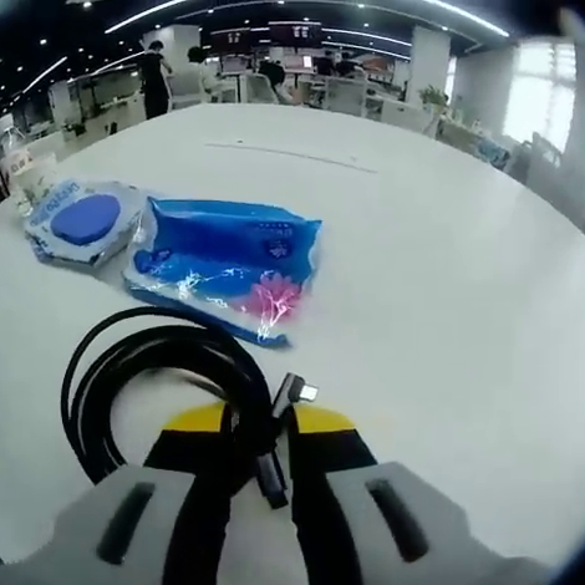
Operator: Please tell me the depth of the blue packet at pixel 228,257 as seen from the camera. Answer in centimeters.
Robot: 17.3
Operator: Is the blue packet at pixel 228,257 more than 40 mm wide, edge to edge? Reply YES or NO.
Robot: YES
